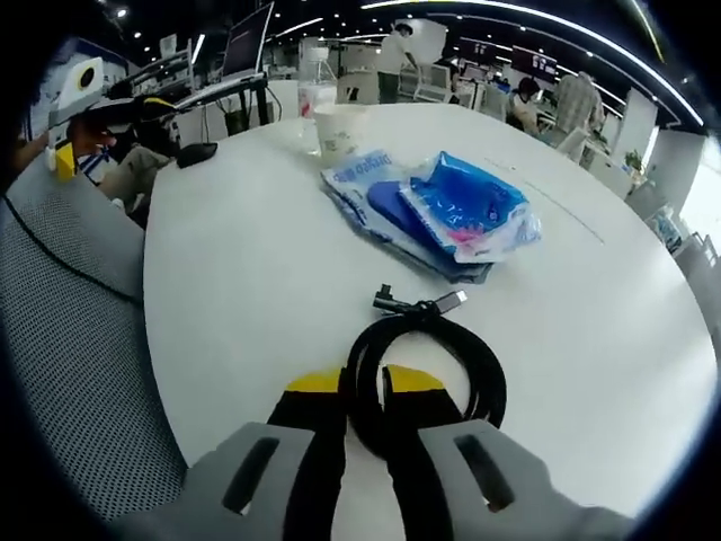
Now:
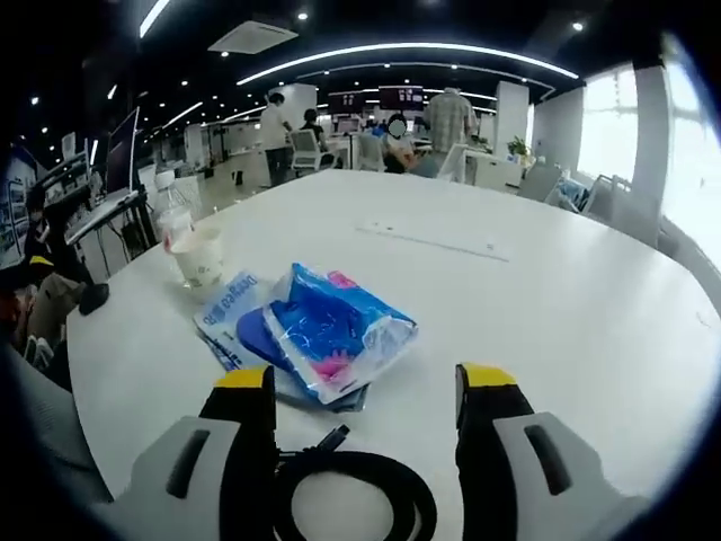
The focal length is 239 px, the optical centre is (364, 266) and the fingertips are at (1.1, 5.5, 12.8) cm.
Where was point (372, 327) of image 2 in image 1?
[519, 207]
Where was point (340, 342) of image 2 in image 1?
[477, 219]
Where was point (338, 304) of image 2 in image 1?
[485, 188]
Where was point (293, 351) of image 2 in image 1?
[429, 216]
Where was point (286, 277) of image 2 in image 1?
[430, 162]
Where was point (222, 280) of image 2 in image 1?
[357, 152]
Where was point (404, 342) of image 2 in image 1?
[530, 241]
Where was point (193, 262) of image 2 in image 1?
[334, 126]
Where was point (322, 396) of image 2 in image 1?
[457, 254]
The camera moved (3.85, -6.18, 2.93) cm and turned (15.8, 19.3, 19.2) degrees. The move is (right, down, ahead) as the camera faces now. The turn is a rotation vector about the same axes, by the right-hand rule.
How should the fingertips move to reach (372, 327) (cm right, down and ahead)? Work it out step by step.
Match in image 1: (519, 207)
Lens distortion: too large to triangulate
Estimated depth ≈ 14.8 cm
Right of the camera = (x − centre x) × depth ÷ focal length = (372 − 364) × 14.8 ÷ 239 = 0.5 cm
Down from the camera = (y − centre y) × depth ÷ focal length = (327 − 266) × 14.8 ÷ 239 = 3.8 cm
From the fingertips = (right, down, depth) − fingertips = (0.5, 3.8, 14.8) − (1.1, 5.5, 12.8) = (-0.6, -1.7, 2.0) cm
Is that point where the fingertips would close? no
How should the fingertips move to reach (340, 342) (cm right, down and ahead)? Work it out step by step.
Match in image 1: (477, 219)
Lens distortion: too large to triangulate
Estimated depth ≈ 17.7 cm
Right of the camera ≈ -1.9 cm
Down from the camera ≈ 5.9 cm
From the fingertips = (right, down, depth) − fingertips = (-1.9, 5.9, 17.7) − (1.1, 5.5, 12.8) = (-3.0, 0.4, 4.9) cm
Is that point where the fingertips would close? no
